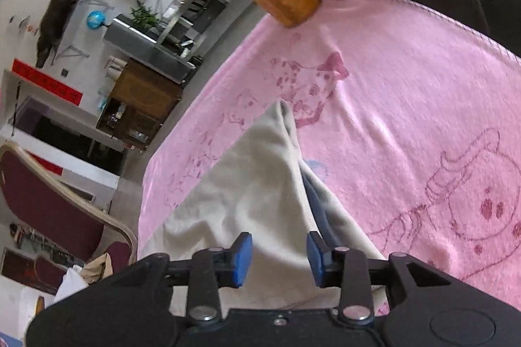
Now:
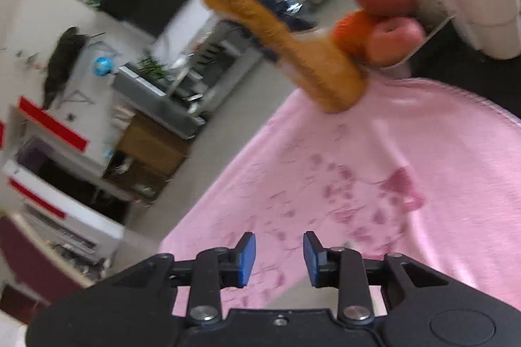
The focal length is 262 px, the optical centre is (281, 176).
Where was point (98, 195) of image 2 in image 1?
[93, 147]
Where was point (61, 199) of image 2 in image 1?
[57, 155]
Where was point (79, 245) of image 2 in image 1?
[78, 197]
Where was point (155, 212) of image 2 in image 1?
[148, 156]
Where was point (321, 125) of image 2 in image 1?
[282, 36]
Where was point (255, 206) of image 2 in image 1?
[224, 107]
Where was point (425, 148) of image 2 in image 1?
[357, 38]
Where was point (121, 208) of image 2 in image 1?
[116, 158]
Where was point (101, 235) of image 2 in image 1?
[97, 187]
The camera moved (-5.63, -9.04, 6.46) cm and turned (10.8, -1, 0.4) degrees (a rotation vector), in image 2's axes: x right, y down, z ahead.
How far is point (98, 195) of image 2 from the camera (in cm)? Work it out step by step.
In image 1: (93, 147)
Lens distortion: too large to triangulate
Depth by eye: about 330.9 cm
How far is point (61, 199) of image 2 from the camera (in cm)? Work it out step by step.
In image 1: (57, 155)
Lens distortion: too large to triangulate
Depth by eye: about 273.9 cm
